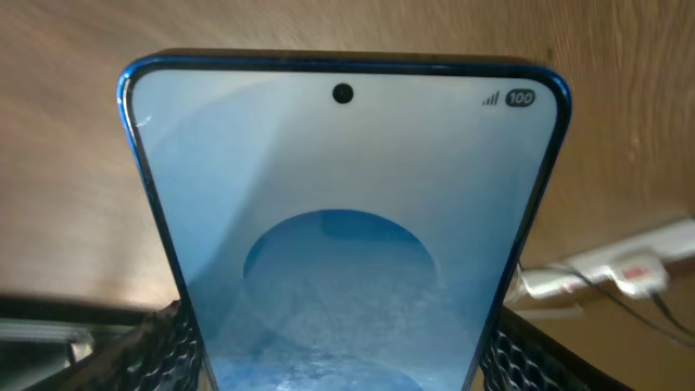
### Along the viewing direction, how far away is the spot at (268, 332), in meters?
Approximately 0.087 metres

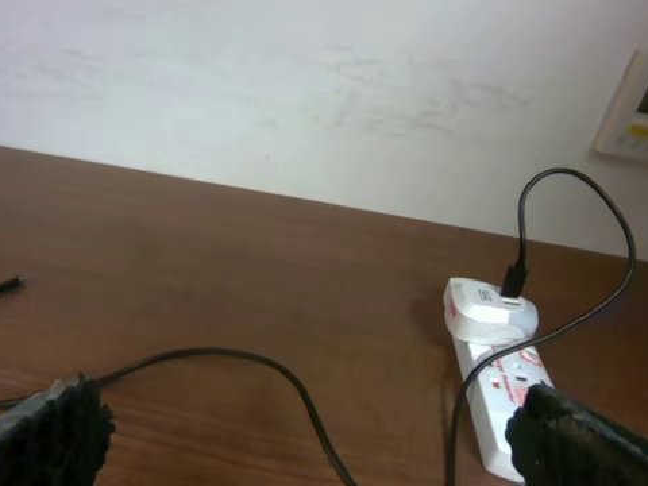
### Along the viewing direction, how far away is the spot at (546, 303), in meters?
Approximately 0.493 metres

